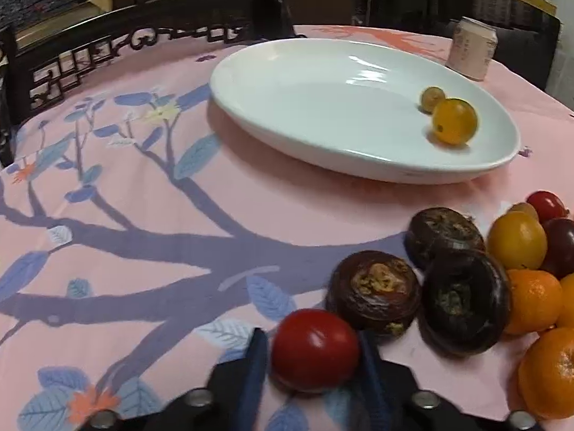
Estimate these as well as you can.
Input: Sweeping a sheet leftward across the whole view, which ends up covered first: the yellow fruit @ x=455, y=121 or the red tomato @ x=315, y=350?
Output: the yellow fruit
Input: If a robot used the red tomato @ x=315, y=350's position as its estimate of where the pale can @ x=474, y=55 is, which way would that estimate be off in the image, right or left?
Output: left
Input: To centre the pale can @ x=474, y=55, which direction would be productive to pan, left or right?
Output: right
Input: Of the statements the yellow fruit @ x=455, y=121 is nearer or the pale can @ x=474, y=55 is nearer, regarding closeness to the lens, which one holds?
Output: the yellow fruit is nearer
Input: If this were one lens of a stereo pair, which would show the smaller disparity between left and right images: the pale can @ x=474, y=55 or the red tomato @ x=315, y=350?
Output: the pale can
